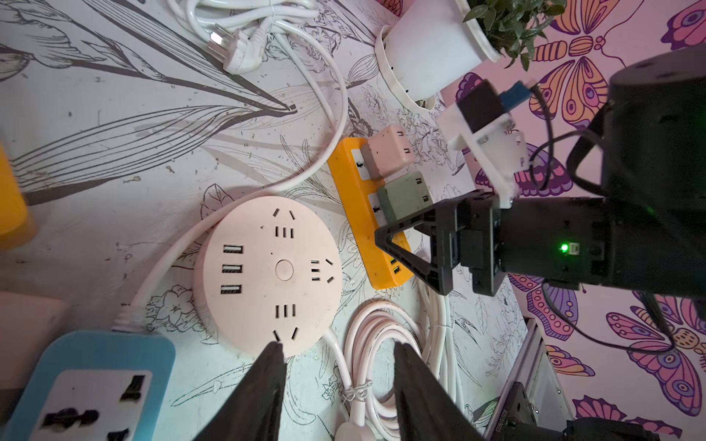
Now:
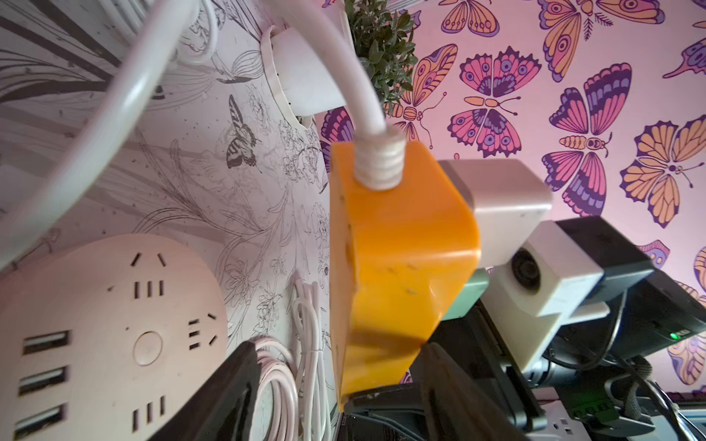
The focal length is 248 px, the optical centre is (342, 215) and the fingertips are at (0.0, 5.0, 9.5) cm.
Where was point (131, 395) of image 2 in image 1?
[275, 295]
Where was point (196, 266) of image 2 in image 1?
[316, 223]
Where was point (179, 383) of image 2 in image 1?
[304, 300]
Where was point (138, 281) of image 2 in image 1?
[277, 226]
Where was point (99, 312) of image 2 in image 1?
[256, 240]
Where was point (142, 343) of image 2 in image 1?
[281, 266]
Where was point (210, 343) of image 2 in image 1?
[328, 281]
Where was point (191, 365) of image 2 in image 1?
[313, 291]
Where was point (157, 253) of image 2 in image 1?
[289, 210]
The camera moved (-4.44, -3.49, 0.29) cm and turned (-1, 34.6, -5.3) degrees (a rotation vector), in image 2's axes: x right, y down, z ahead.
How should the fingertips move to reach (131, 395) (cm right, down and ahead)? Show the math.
Match in image 1: (275, 295)
Lens distortion: small
With the camera's turn undone = (275, 295) rotated by (1, -34.6, 5.3) degrees = (38, 310)
Disparity in x = 38 - 131 = -93 px
Pixels from centre = 38 - 342 = -304 px
Depth = (focal length · move right - pixels from centre · move ahead) / disparity = (248 · (-4.44) - (-304) · 0.29) / (-93) = (-1101.12 - (-88.16)) / (-93) = -1012.96 / (-93) = 10.9 cm
Right of the camera ≈ -9.3 cm
Down from the camera ≈ 7.4 cm
From the fingertips = (right, down, depth) - fingertips = (-9.3, 7.4, 10.9) - (0.0, 5.0, 9.5) = (-9.3, 2.4, 1.4) cm
Between the fingers? no
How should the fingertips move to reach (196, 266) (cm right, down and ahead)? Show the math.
Match in image 1: (316, 223)
Lens distortion: small
With the camera's turn undone = (316, 223) rotated by (1, -34.6, 5.3) degrees = (129, 209)
Disparity in x = 129 - 196 = -67 px
Pixels from centre = 129 - 342 = -213 px
Depth = (focal length · move right - pixels from centre · move ahead) / disparity = (248 · (-4.44) - (-213) · 0.29) / (-67) = (-1101.12 - (-61.77)) / (-67) = -1039.35 / (-67) = 15.5 cm
Right of the camera ≈ -9.1 cm
Down from the camera ≈ 3.0 cm
From the fingertips = (right, down, depth) - fingertips = (-9.1, 3.0, 15.5) - (0.0, 5.0, 9.5) = (-9.1, -2.0, 6.0) cm
Between the fingers? no
